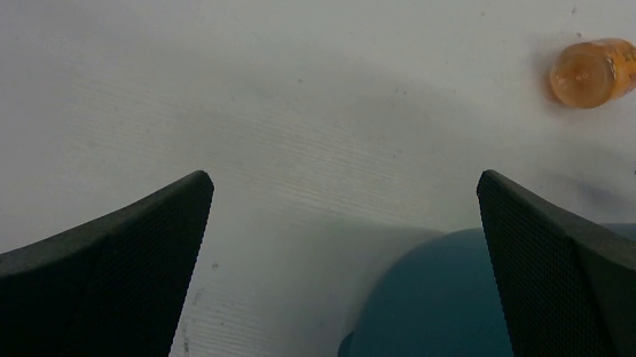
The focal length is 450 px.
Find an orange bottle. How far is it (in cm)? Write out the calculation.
Pixel: (594, 72)
Opposite edges: (594, 41), (604, 102)
Span in pixels = √((604 − 594)² + (102 − 41)²) = 62 px
Real span ≈ 5.8 cm
Depth = focal length × real span / span in pixels = 450 × 5.8 / 62 = 42.1 cm
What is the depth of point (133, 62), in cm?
31.8
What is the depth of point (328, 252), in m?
0.35
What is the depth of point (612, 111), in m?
0.49
